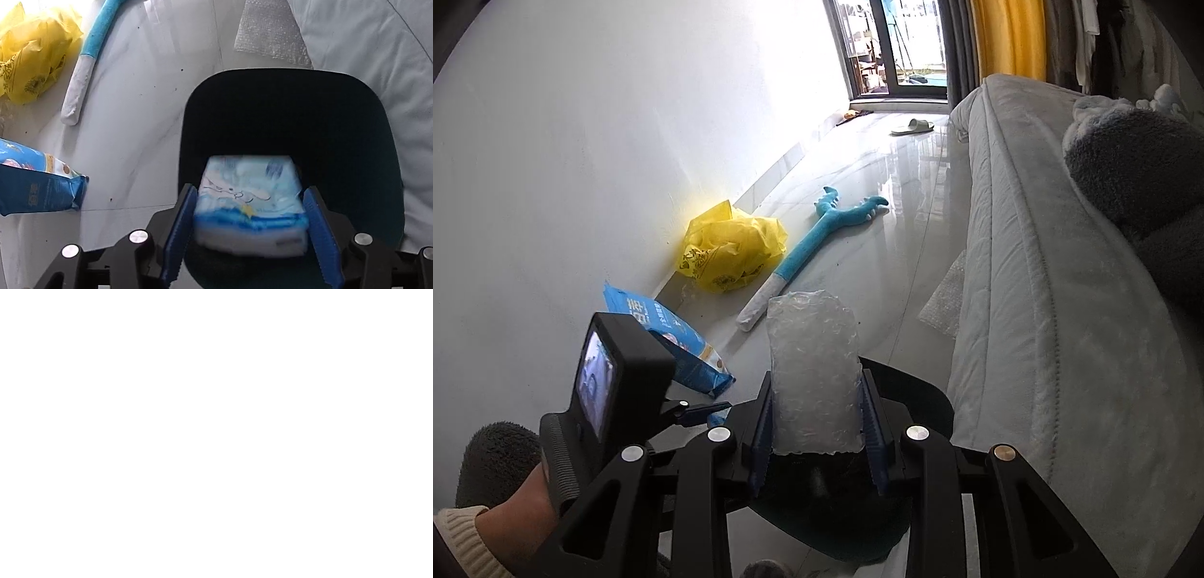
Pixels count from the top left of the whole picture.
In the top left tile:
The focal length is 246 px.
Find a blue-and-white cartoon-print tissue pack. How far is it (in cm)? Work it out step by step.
Location: (252, 203)
Opposite edges: (195, 205), (304, 207)
Span in pixels = √((304 - 195)² + (207 - 205)²) = 109 px
True span ≈ 5.0 cm
Distance from the camera = focal length × true span / span in pixels = 246 × 5.0 / 109 = 11.3 cm
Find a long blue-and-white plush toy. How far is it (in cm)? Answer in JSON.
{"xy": [109, 24], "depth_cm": 58.7}
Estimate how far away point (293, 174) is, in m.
0.128
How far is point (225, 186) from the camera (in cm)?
11.3
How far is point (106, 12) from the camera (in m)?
0.579
